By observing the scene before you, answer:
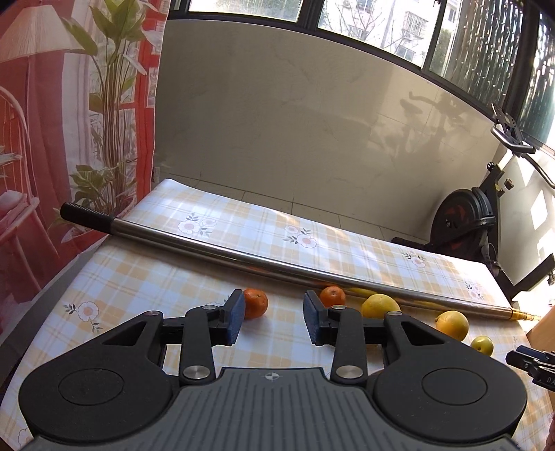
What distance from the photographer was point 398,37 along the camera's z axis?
41.17 inches

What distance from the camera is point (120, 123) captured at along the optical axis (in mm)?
651

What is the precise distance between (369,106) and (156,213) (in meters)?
1.242

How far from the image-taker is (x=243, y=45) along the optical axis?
1091mm

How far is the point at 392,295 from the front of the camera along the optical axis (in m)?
0.380

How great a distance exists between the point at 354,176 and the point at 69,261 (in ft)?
4.770

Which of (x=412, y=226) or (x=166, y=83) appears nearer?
(x=166, y=83)

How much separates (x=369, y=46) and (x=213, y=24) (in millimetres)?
871

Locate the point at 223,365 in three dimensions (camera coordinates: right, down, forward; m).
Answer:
(-0.056, 0.146, 0.261)

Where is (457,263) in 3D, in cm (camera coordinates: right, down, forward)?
(48.9, 7.7, 55.8)

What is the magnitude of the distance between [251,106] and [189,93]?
373 millimetres

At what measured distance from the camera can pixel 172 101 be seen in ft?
4.232

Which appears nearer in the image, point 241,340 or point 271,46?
point 241,340

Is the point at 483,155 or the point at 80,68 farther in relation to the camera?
the point at 483,155

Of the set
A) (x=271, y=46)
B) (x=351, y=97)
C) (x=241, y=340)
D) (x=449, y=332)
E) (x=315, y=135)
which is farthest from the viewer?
(x=315, y=135)

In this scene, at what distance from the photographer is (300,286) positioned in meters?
0.387

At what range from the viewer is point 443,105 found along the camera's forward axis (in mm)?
1114

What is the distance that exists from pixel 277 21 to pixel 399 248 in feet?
4.485

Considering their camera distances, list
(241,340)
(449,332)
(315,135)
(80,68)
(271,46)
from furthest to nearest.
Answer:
(315,135) > (271,46) > (80,68) > (449,332) > (241,340)

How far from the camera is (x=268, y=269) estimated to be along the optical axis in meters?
0.373

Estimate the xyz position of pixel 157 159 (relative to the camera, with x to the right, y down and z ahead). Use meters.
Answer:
(-0.741, -0.483, 1.501)

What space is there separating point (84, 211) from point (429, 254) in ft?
2.467

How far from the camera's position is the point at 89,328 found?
0.790 feet
